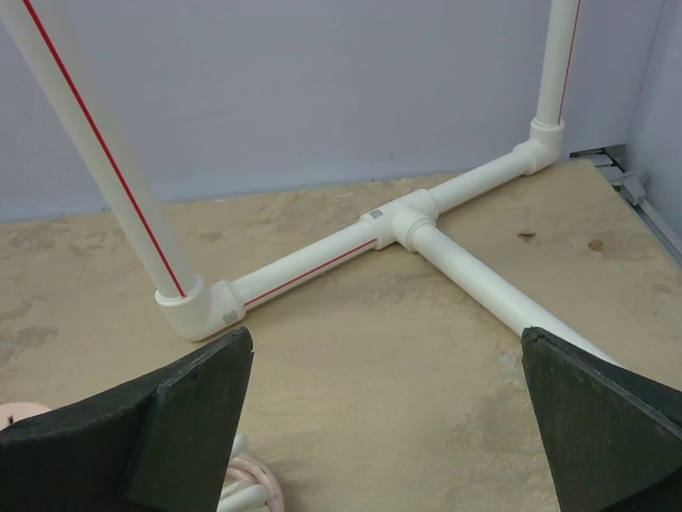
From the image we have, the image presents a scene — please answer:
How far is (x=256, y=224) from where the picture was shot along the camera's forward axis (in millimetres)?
479

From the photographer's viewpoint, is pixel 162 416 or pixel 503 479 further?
pixel 503 479

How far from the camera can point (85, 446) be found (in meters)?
0.073

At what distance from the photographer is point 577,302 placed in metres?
0.331

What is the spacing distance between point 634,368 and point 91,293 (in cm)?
43.8

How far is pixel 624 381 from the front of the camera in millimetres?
92

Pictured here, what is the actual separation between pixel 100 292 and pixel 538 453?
0.377 metres

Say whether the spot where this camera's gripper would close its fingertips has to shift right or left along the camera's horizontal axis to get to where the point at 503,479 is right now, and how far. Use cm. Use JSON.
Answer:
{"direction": "right", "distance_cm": 7.4}

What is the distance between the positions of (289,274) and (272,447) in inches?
5.40

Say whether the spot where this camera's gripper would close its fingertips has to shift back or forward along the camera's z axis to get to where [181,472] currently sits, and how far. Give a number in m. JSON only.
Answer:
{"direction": "back", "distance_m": 0.044}

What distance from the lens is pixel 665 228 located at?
1.316 ft

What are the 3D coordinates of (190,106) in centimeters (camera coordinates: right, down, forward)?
(-15.6, -15.7, 50.6)

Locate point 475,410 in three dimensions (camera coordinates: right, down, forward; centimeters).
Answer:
(8.4, 9.5, 27.7)

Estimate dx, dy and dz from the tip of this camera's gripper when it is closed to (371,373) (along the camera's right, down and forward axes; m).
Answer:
(0.007, 0.051, 0.165)

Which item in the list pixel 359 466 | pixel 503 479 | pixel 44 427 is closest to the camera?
pixel 44 427

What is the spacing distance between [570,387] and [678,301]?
287 mm

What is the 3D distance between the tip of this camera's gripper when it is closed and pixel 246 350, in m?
0.044

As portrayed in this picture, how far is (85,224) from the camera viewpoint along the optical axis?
1.741ft

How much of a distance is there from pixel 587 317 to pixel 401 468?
17.5 cm

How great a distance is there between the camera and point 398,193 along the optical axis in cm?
48.7

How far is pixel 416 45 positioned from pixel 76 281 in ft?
1.289

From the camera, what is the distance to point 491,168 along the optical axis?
1.469 feet

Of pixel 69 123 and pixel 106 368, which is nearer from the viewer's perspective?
pixel 69 123

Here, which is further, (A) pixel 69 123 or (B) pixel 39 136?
(B) pixel 39 136

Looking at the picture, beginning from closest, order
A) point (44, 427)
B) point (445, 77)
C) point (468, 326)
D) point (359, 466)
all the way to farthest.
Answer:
point (44, 427) < point (359, 466) < point (468, 326) < point (445, 77)

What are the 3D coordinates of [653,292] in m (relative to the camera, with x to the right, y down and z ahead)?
(0.237, 0.028, 0.325)

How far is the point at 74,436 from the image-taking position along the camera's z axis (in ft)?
0.232
